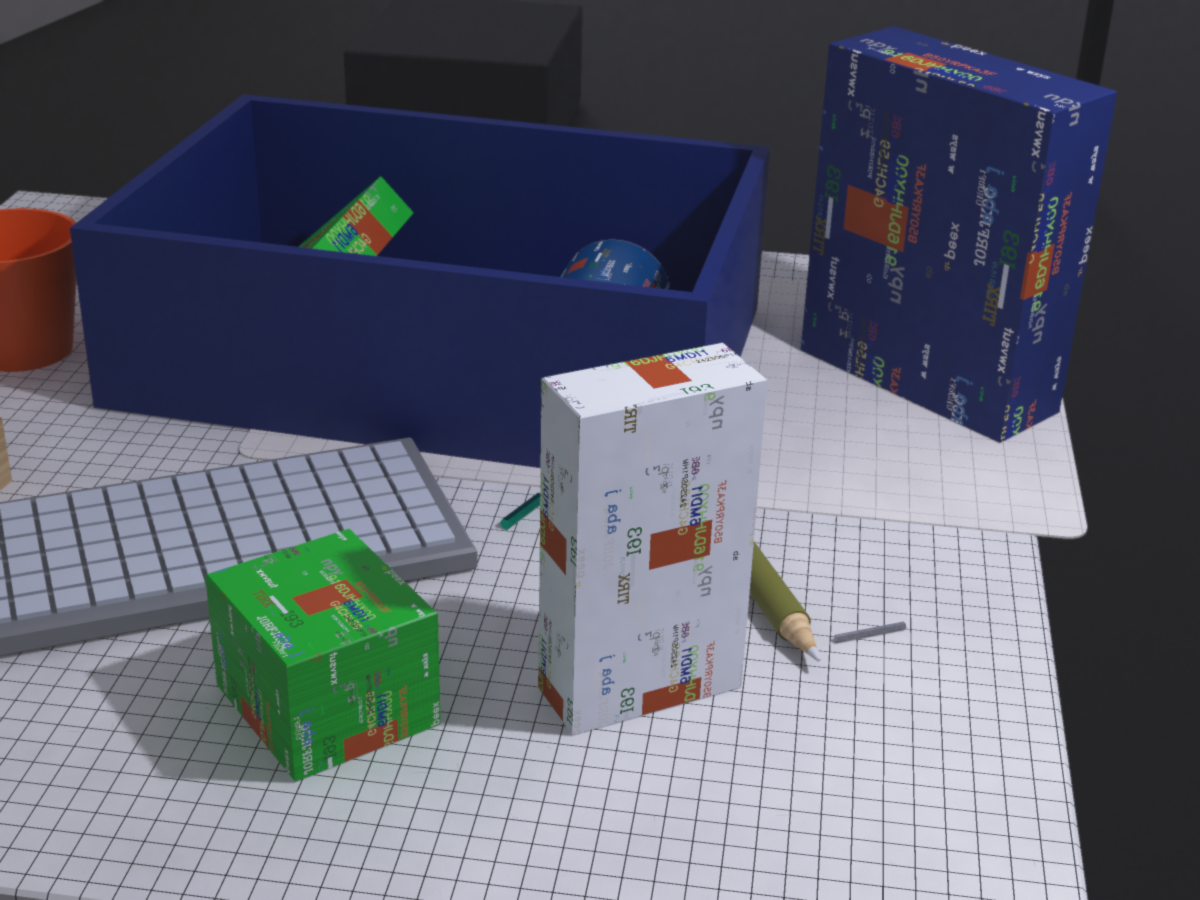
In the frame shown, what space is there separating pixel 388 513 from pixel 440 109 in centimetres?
276.4

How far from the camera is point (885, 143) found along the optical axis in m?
1.060

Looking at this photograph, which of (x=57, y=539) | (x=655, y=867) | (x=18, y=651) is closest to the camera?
(x=655, y=867)

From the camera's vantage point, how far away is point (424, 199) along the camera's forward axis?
1236 millimetres

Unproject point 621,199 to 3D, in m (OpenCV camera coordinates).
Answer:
(0.015, -0.174, 1.203)

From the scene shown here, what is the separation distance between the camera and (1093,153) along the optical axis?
39.71 inches

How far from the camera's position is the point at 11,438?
1043mm

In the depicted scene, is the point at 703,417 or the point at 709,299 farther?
the point at 709,299

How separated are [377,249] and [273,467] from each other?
8.30 inches

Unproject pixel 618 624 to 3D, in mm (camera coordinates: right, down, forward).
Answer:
(8, 80, 793)

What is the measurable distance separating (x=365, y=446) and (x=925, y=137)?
38.1 centimetres

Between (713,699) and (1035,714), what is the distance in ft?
0.510

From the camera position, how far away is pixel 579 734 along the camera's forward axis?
2.671 feet

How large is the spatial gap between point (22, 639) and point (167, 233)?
0.276 metres

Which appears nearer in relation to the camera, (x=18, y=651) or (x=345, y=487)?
(x=18, y=651)

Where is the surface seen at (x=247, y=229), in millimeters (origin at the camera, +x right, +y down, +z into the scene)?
(-255, -160, 1253)

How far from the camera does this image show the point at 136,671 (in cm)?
84.7

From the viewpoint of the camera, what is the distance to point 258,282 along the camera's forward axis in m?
1.007

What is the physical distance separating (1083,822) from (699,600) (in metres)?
1.250

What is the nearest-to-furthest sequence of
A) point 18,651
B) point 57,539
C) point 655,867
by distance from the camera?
point 655,867, point 18,651, point 57,539

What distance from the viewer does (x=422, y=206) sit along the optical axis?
4.065 ft

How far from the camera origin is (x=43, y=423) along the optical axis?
3.479 feet
